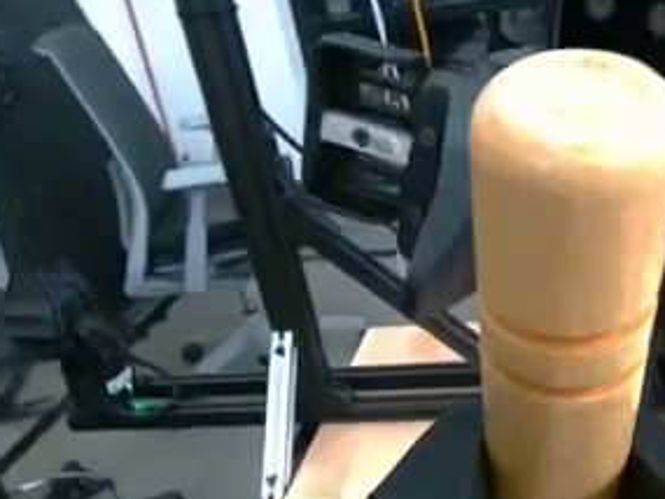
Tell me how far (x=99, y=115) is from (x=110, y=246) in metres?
0.38

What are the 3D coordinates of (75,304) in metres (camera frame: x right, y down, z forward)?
(-0.250, 0.057, 0.823)

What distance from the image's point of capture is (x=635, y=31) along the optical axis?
208 millimetres

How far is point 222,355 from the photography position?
276.7cm

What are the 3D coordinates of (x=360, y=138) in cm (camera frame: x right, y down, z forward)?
(1.0, -3.6, 25.5)

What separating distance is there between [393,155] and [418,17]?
3335 millimetres

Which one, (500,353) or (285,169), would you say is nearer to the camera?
(500,353)

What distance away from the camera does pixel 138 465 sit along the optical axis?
7.571 feet

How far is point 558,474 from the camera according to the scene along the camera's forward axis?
0.257ft

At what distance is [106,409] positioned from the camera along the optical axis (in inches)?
33.98

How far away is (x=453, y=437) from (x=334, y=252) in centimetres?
59.7

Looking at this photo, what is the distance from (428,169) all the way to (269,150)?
0.46 metres

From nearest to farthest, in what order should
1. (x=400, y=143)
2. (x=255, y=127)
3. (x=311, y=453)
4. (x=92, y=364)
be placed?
(x=400, y=143) < (x=255, y=127) < (x=311, y=453) < (x=92, y=364)

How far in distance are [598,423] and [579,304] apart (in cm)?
1.8

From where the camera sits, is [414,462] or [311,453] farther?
[311,453]

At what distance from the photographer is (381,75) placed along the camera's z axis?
253mm

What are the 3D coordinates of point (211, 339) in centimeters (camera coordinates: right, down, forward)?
(-43.6, 34.0, 296.3)

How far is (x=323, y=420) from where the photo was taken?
2.511 ft

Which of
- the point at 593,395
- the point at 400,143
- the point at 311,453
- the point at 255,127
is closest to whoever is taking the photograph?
the point at 593,395

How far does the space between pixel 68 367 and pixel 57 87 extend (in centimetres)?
151.6

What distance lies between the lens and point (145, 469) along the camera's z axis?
7.465 feet

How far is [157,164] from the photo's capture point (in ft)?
7.59
